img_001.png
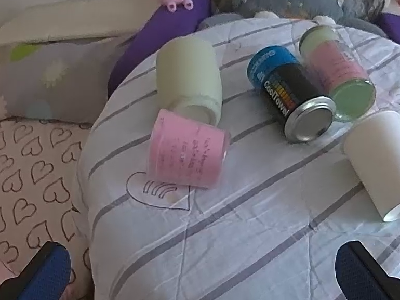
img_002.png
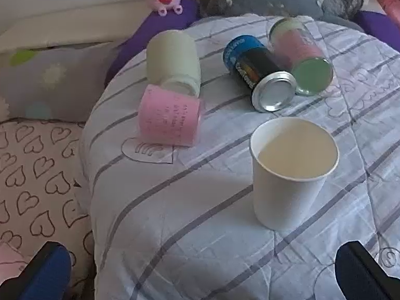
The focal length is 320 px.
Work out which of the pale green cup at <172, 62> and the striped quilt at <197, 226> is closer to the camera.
striped quilt

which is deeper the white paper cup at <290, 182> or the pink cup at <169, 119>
pink cup

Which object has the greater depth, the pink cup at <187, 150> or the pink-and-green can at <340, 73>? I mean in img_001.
pink-and-green can

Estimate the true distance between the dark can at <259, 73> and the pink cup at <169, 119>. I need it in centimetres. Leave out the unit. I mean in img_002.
12.9

